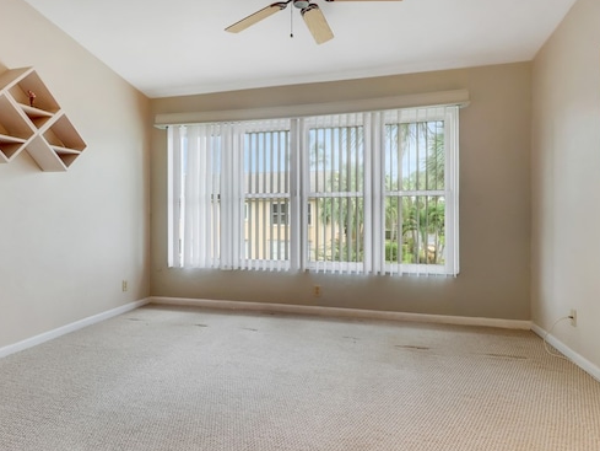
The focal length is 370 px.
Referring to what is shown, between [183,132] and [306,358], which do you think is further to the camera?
[183,132]

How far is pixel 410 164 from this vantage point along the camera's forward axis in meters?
3.80

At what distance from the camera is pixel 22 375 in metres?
2.29

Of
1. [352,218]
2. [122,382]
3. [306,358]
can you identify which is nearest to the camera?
[122,382]

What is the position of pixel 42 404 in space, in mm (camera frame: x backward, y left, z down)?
(-1917, 1404, 976)

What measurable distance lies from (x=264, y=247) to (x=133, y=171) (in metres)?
1.73

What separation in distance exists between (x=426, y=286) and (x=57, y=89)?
388 cm

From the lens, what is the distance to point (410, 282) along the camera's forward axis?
3.84m

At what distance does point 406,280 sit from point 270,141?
2092mm

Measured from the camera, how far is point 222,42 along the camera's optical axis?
10.9 feet

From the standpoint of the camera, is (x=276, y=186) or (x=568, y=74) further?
(x=276, y=186)

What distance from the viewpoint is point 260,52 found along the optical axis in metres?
3.48

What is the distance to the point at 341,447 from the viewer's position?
5.30ft

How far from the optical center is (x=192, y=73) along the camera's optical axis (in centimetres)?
389

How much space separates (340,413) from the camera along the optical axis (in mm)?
1918

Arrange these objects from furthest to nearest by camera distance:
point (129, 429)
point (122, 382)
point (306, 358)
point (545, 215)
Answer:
1. point (545, 215)
2. point (306, 358)
3. point (122, 382)
4. point (129, 429)

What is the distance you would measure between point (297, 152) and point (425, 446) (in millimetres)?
3056

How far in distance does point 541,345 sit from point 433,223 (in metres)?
1.35

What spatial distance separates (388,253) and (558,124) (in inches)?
69.0

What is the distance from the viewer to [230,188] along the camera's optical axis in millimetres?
4207

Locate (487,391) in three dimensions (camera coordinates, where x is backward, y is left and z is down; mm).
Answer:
(-2226, -1103, 979)

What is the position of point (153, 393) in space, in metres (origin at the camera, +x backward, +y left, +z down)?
(-2.08, 0.85, 0.97)
